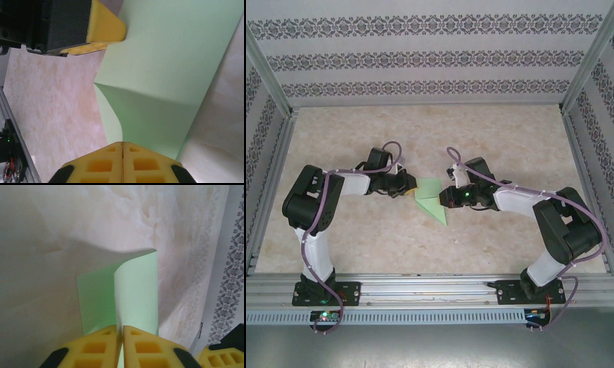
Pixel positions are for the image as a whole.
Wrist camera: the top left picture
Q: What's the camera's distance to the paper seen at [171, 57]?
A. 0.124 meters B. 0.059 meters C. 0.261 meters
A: A
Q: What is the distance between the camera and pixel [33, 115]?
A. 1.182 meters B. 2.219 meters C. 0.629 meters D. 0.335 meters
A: D
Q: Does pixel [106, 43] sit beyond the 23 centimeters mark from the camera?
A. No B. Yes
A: A
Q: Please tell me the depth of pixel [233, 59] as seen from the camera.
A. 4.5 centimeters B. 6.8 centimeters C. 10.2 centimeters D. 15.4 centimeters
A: C
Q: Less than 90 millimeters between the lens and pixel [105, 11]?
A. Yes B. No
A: B
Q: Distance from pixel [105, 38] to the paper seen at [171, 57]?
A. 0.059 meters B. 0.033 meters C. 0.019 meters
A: A
